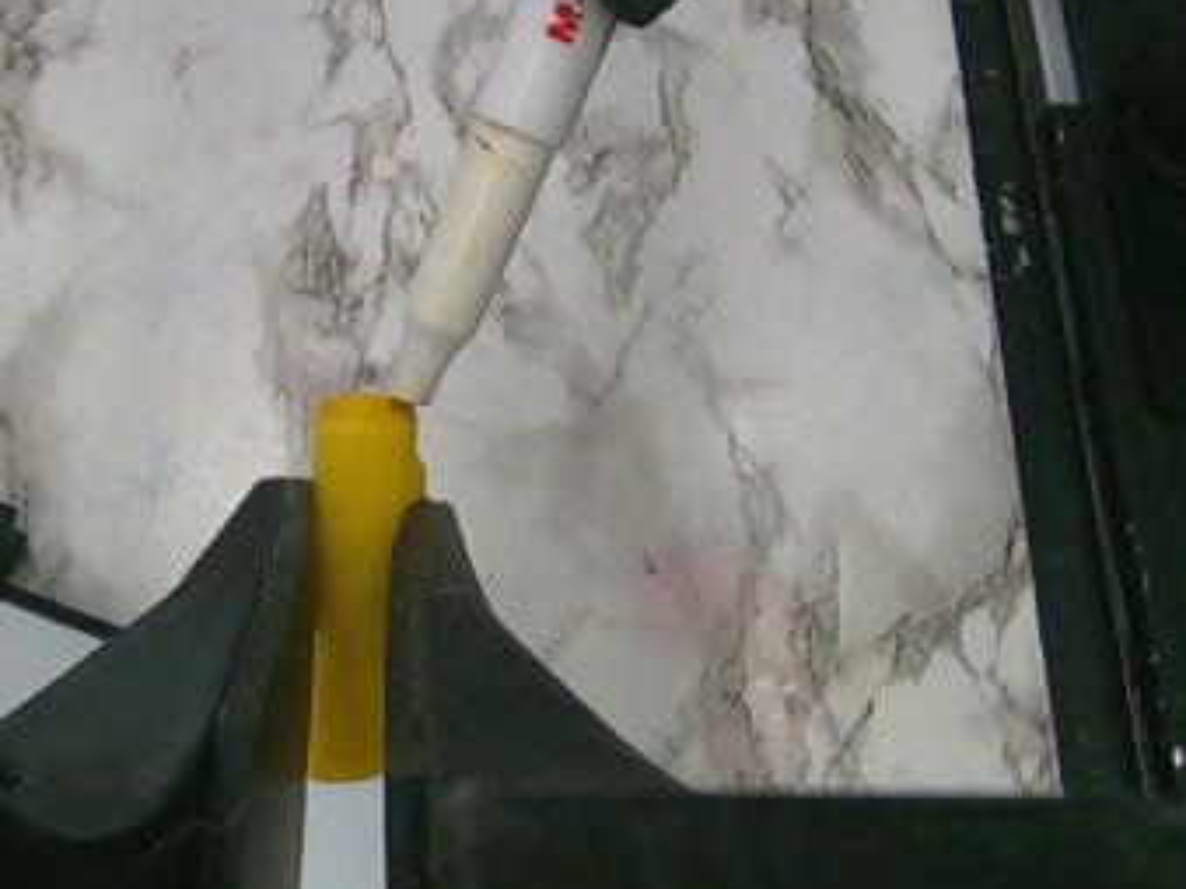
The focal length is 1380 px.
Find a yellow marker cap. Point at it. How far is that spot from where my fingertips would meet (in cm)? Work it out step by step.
Where the fingertips would meet: pixel (342, 539), depth ≈ 14.9 cm
Yellow marker cap: pixel (365, 435), depth ≈ 14.0 cm
Forward = object depth − fingertip depth = 14.0 − 14.9 = -0.9 cm
Right of the fingertips ≈ 0.3 cm
Down from the fingertips ≈ -1.2 cm
Total distance = √(forward² + right² + down²) = √((-0.9)² + 0.3² + (-1.2)²) = 1.5 cm
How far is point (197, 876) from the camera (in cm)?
7.6
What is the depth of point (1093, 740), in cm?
36.7
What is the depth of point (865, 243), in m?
0.42
